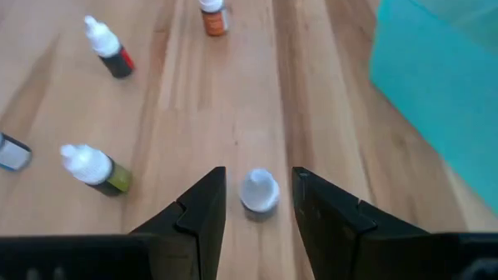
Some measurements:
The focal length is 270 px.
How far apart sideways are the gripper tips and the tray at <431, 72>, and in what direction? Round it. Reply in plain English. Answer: Probably 9 cm right.
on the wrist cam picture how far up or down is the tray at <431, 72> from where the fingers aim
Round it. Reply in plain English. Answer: Target offset 4 cm up.
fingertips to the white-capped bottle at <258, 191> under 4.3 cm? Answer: yes
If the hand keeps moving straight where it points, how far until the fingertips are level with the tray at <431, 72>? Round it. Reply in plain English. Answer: Estimated 4 cm.
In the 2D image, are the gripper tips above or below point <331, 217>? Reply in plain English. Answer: The gripper tips appear above point <331, 217> in the 2D image.
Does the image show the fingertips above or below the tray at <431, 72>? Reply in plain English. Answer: The fingertips appear below the tray at <431, 72> in the image.
